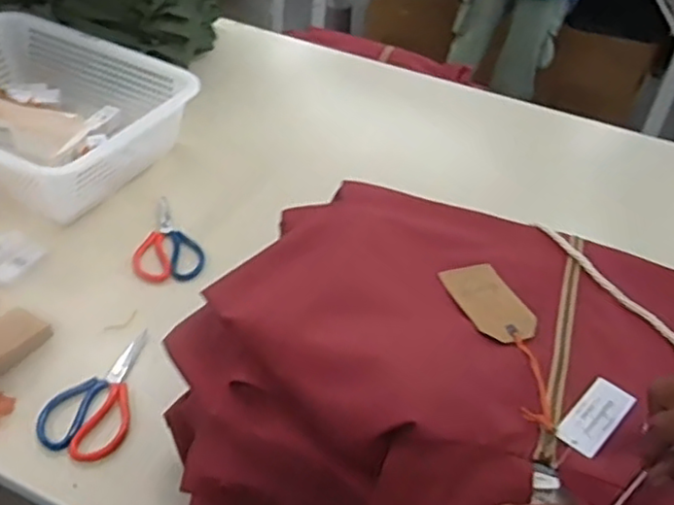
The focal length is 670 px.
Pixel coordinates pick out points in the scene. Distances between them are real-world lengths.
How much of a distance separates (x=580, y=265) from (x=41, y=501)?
1.998ft

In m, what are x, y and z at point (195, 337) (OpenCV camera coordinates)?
(-0.124, 0.075, 0.581)

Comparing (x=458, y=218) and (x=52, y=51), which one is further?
(x=52, y=51)

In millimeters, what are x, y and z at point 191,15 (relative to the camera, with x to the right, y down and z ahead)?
(-287, -467, 1292)

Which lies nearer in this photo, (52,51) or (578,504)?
(578,504)

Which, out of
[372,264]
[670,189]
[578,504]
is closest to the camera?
[578,504]

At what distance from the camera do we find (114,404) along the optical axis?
777mm

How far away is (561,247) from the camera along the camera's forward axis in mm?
714

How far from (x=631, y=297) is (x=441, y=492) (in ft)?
1.037

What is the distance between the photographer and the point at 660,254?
1.600 m

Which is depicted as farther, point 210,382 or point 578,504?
point 210,382

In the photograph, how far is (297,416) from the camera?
523 mm

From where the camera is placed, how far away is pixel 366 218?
2.257ft

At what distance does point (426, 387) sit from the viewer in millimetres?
520

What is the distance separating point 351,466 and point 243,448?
0.098 m

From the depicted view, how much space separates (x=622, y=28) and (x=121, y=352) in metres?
2.418

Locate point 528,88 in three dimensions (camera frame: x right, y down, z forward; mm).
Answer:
(704, -605, 2510)

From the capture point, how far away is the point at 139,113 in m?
1.176

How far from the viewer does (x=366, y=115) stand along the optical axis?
5.410ft

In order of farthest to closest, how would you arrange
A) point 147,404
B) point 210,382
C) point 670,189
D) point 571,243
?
point 670,189, point 147,404, point 571,243, point 210,382

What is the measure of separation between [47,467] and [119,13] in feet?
2.799

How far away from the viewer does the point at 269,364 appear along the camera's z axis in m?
0.540

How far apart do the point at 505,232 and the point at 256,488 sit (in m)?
0.374
